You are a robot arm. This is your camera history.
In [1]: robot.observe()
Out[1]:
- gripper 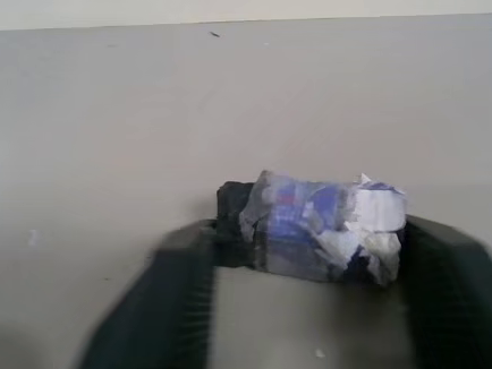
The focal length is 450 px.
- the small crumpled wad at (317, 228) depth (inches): 3.5
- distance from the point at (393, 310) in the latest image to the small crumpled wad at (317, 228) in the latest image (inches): 1.0
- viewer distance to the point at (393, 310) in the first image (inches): 3.6
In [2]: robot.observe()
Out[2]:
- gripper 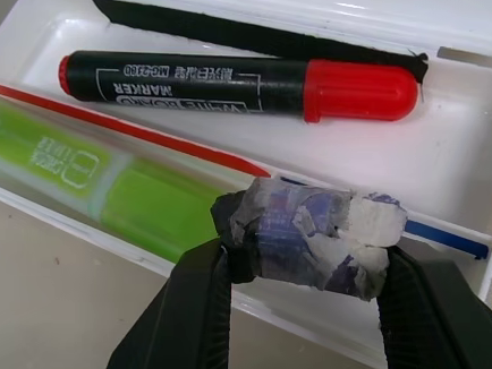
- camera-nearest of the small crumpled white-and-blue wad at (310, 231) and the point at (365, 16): small crumpled white-and-blue wad at (310, 231)
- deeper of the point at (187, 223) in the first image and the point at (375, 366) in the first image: point at (187, 223) in the first image
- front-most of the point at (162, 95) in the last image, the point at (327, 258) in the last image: point at (327, 258) in the last image
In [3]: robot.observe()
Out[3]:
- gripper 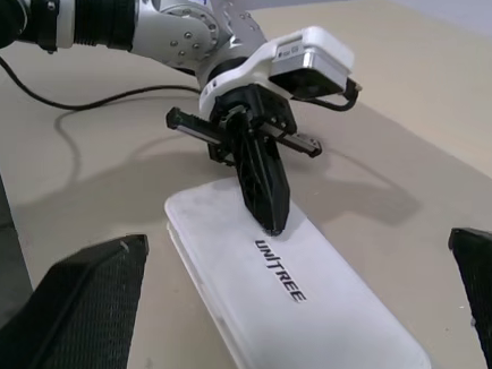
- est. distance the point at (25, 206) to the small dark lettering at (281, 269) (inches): 8.5
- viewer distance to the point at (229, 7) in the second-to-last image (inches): 6.3
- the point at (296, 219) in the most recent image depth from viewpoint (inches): 12.1
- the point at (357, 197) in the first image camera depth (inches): 3.6
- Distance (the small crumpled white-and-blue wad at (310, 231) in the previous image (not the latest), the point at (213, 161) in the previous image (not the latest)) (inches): 2.7
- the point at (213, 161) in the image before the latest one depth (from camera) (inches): 5.8
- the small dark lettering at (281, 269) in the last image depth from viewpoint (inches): 10.6
